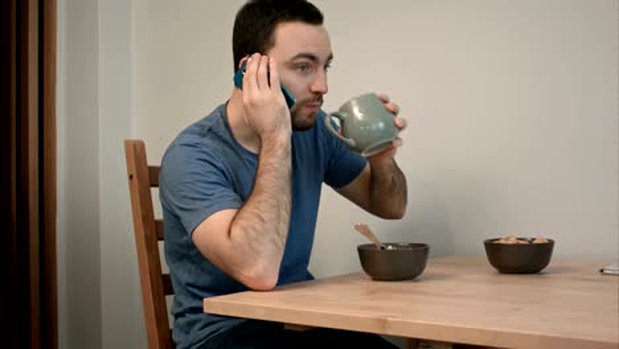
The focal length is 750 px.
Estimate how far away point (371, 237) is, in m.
1.464
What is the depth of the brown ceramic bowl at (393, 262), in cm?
137.6
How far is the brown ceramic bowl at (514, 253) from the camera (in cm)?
145.5
